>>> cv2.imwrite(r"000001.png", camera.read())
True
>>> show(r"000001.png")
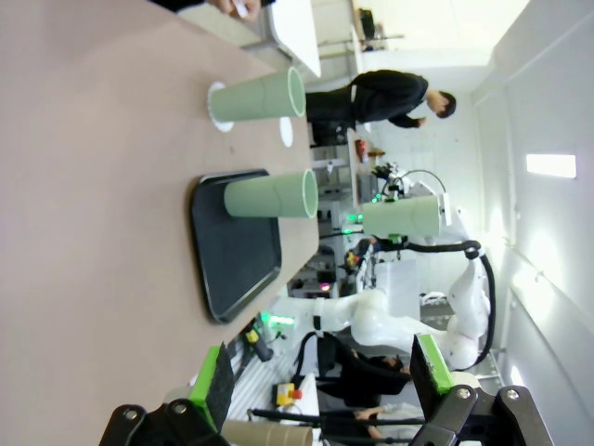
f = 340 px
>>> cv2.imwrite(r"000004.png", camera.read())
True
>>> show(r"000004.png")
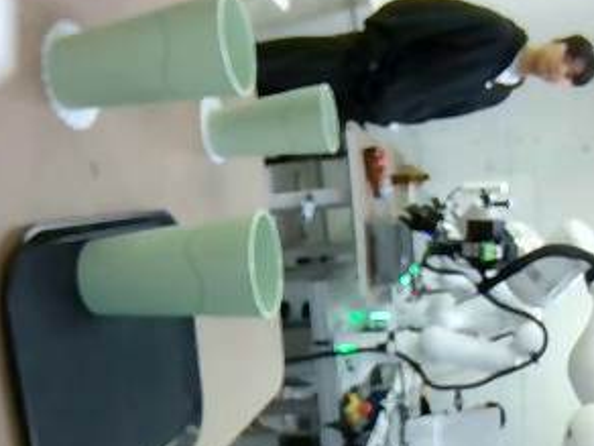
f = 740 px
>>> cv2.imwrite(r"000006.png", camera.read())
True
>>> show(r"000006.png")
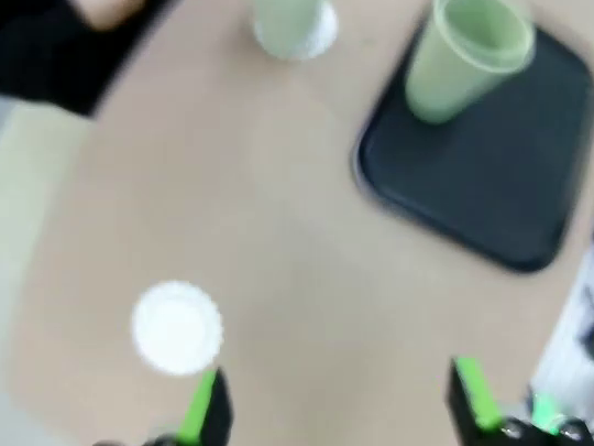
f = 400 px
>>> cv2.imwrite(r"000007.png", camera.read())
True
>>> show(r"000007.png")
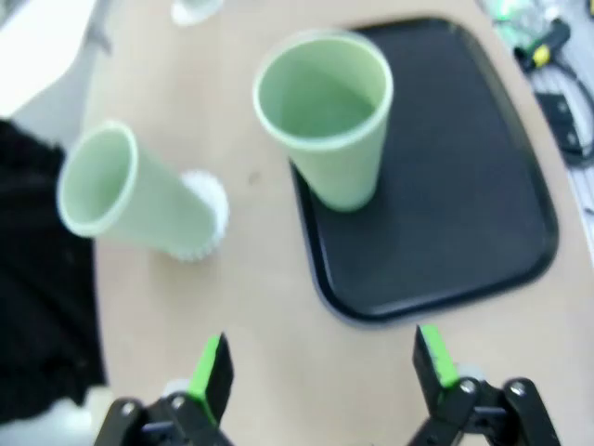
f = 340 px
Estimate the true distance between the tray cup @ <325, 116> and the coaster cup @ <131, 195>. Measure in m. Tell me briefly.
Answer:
Roughly 0.18 metres.
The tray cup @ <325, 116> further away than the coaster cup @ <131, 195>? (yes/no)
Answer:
yes
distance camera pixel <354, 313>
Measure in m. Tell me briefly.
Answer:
Its depth is about 0.32 metres.
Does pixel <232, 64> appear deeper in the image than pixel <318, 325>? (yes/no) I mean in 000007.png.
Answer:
yes
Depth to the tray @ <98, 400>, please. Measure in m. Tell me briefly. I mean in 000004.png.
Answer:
It's roughly 0.62 metres from the lens.
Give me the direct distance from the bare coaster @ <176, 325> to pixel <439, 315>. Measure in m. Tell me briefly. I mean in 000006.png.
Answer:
About 0.28 metres apart.
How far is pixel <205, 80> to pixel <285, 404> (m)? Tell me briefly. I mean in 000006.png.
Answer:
Roughly 0.37 metres.
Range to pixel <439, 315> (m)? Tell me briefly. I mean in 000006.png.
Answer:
Depth: 0.40 metres.
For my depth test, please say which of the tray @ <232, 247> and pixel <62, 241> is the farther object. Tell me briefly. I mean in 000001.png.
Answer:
The tray @ <232, 247>.
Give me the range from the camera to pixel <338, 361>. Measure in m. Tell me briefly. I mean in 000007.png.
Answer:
It's about 0.31 metres away.
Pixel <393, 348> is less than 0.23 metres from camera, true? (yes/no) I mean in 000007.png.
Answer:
no
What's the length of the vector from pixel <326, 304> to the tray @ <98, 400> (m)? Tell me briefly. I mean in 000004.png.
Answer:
Approximately 1.93 metres.
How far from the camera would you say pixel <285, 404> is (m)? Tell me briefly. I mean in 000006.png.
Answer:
0.40 metres.
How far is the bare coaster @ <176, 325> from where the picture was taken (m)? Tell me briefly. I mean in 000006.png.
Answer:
The bare coaster @ <176, 325> sits about 0.41 metres away.
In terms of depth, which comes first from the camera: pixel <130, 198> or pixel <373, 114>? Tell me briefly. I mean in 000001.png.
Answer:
Pixel <130, 198> is nearer.
